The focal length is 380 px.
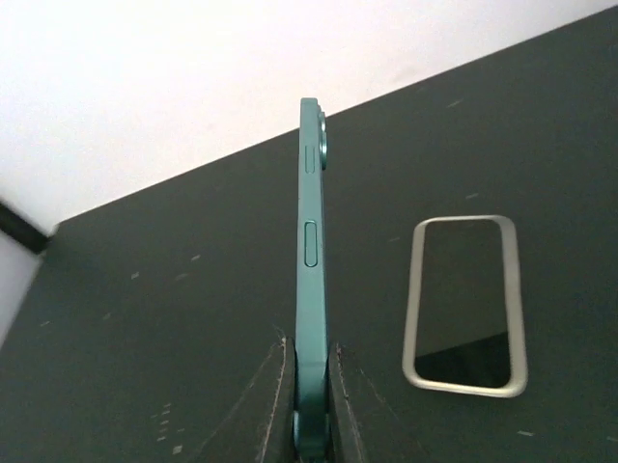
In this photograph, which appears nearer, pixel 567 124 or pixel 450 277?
pixel 450 277

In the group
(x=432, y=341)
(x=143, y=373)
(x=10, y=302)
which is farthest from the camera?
(x=10, y=302)

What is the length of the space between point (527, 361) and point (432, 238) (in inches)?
4.75

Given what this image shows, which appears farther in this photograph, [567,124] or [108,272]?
[108,272]

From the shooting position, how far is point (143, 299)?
0.43m

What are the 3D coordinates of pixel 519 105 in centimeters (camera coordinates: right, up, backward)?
(23.4, 14.3, -41.9)

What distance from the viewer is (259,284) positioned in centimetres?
38.5

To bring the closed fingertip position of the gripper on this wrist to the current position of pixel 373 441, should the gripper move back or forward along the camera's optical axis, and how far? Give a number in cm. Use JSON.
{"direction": "back", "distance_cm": 4.0}

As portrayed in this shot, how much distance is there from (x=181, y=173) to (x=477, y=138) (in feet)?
1.38

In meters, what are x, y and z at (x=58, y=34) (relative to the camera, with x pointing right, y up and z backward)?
(-0.287, 0.229, -0.428)

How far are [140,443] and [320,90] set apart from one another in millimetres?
455

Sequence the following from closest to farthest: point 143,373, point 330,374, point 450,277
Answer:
point 330,374 → point 450,277 → point 143,373

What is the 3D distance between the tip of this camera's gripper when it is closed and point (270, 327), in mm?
258

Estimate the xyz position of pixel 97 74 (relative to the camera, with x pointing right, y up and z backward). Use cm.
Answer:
(-26.4, 19.8, -46.5)

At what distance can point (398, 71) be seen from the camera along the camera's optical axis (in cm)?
51.5

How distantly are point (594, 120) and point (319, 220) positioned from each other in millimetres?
396

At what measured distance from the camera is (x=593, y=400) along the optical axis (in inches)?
9.09

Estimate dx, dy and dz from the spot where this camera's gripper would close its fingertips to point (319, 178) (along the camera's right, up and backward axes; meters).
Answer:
(0.002, 0.051, -0.025)

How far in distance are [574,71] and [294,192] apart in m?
0.34

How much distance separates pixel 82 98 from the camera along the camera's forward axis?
48.5cm

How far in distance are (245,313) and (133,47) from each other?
0.34 metres

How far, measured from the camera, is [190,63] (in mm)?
471

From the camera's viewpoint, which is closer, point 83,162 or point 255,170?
point 255,170

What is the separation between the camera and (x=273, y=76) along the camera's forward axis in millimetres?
497

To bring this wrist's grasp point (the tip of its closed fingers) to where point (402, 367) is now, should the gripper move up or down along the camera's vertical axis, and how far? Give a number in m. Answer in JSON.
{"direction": "down", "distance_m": 0.067}

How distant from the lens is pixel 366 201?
40.7 cm

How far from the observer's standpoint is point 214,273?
0.42 meters
